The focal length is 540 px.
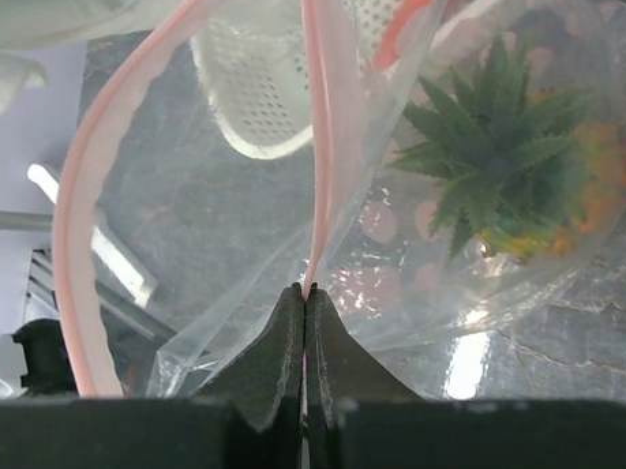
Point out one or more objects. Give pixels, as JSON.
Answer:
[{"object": "orange fruit", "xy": [603, 171]}]

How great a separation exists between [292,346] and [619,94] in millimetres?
328

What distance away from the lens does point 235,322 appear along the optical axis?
1.847 ft

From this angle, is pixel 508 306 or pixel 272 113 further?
pixel 272 113

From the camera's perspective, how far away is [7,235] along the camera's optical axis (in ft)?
2.767

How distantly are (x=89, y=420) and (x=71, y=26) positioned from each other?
47.0 cm

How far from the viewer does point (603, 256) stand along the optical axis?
13.48 inches

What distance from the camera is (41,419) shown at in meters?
0.034

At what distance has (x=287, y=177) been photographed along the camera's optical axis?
20.40 inches

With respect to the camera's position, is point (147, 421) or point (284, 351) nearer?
point (147, 421)

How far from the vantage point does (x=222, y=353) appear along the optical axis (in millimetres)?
572

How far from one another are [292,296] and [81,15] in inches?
15.66

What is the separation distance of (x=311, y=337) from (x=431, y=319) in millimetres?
322

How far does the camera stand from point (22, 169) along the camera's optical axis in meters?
0.835

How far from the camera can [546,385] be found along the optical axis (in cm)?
36.4

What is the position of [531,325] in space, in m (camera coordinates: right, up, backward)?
(0.152, -0.063, -0.371)

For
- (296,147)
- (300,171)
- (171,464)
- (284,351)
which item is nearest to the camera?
(171,464)

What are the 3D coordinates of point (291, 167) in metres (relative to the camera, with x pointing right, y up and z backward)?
(-0.021, 0.066, -0.517)
